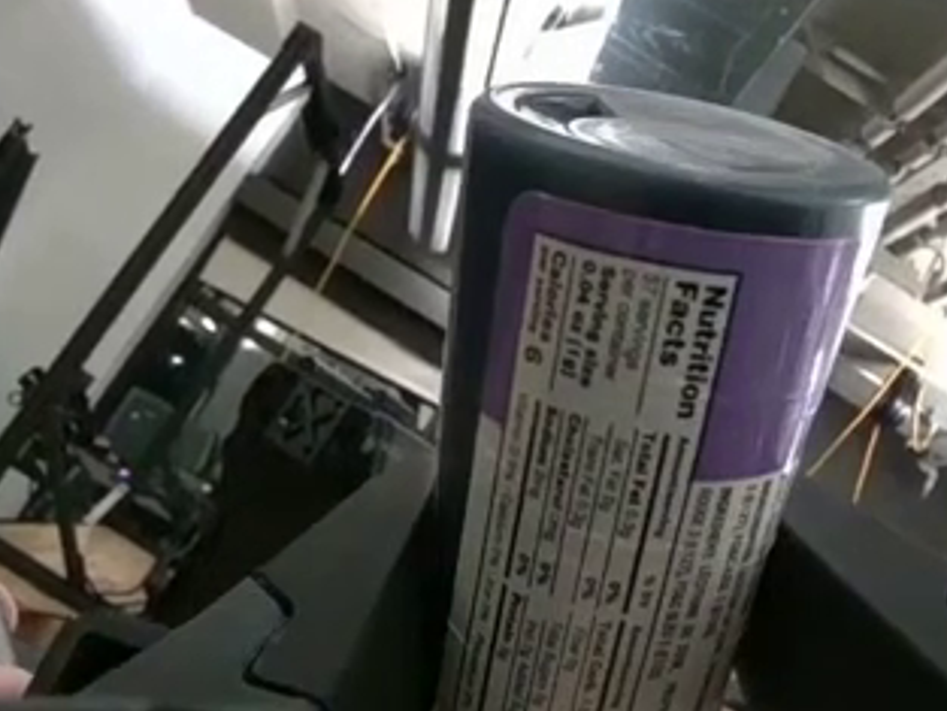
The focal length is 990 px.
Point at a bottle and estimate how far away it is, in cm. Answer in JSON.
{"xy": [618, 464], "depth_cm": 7.5}
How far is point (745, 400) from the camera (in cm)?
7.4
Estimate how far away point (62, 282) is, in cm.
373.6
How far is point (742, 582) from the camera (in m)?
0.082
